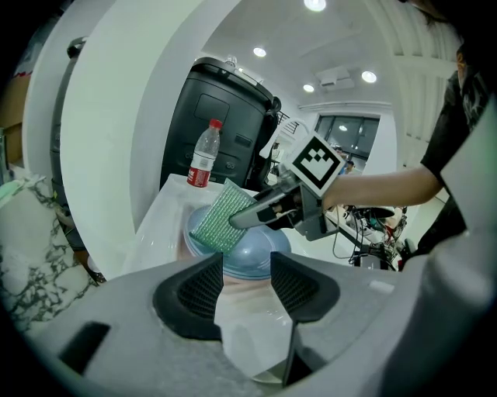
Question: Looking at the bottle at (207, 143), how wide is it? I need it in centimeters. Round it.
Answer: Around 6 cm across.

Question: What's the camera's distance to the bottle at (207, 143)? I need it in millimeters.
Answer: It's 288 mm away.

